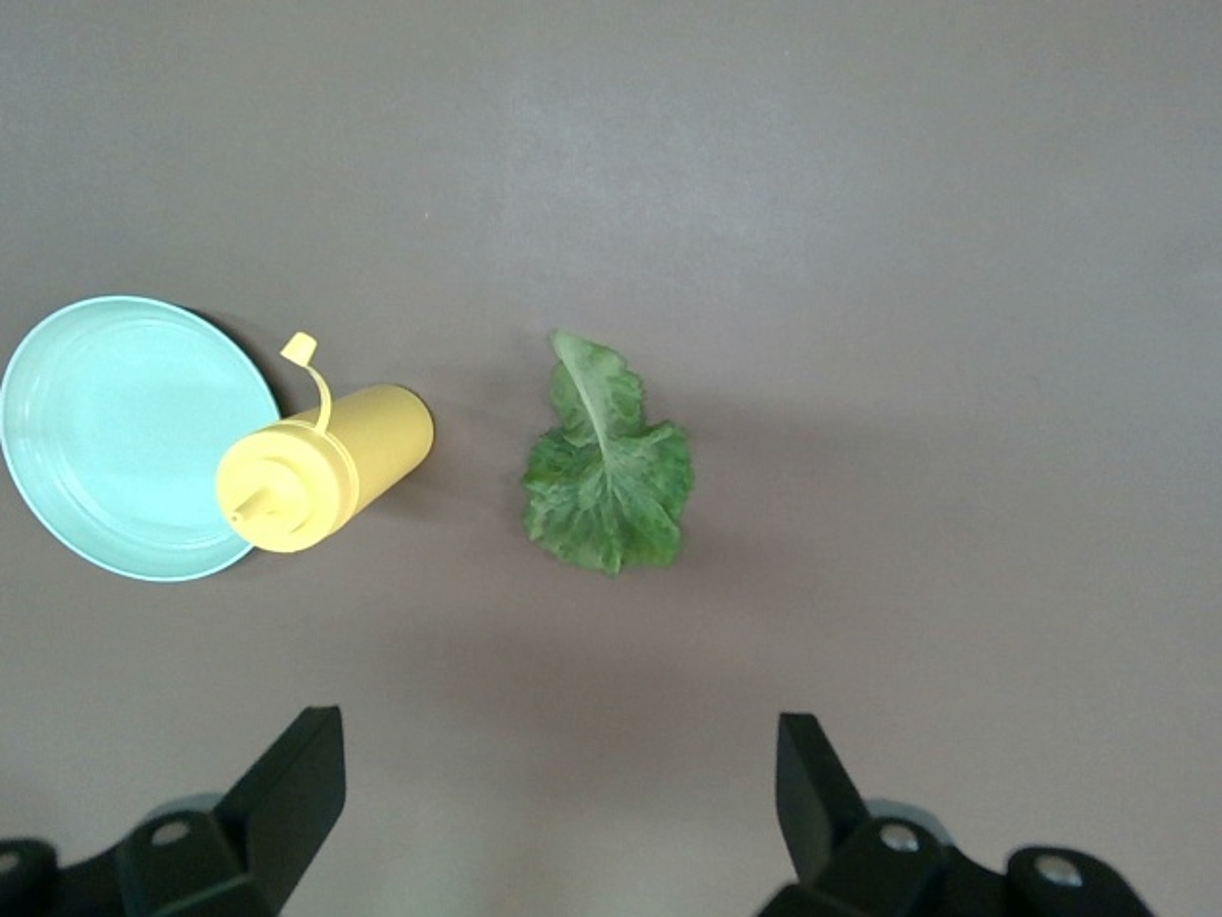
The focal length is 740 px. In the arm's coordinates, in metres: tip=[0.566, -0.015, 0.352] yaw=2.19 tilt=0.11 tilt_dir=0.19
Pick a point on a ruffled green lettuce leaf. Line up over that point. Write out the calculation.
Ruffled green lettuce leaf: pixel (610, 467)
Going straight down, the gripper lands at: (616, 444)
Offset right in the image ≈ -0.005 m
Offset up in the image ≈ -0.015 m
Image right, in the arm's axes = (cos(yaw), sin(yaw)) = (cos(2.19), sin(2.19)) = (-0.580, 0.814)
Image up, in the arm's axes = (-sin(yaw), cos(yaw)) = (-0.814, -0.580)
Move = offset right × image right + offset up × image up = -0.005 × (-0.580, 0.814) + (-0.015) × (-0.814, -0.580) = (0.015, 0.005) m
Target = tip + move = (0.566, -0.015) + (0.015, 0.005) = (0.581, -0.010) m
Distance to move = √(0.015² + 0.005²) = 0.016 m
Lined up to begin with (within 0.02 m)? 0.016 < 0.02, so yes
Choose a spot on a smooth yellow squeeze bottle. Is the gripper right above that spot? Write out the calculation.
Smooth yellow squeeze bottle: pixel (325, 467)
Going straight down, the gripper lands at: (616, 444)
Offset right in the image ≈ -0.136 m
Offset up in the image ≈ 0.018 m (measured in the arm's xy plane; from this camera angle, the point appears below the landing spot)
Image right, in the arm's axes = (cos(yaw), sin(yaw)) = (cos(2.19), sin(2.19)) = (-0.580, 0.814)
Image up, in the arm's axes = (-sin(yaw), cos(yaw)) = (-0.814, -0.580)
Move = offset right × image right + offset up × image up = -0.136 × (-0.580, 0.814) + 0.018 × (-0.814, -0.580) = (0.064, -0.121) m
Target = tip + move = (0.566, -0.015) + (0.064, -0.121) = (0.630, -0.136) m
Distance to move = √(0.064² + (-0.121)²) = 0.137 m
Lined up (within 0.02 m)? 0.137 ≥ 0.02, so no
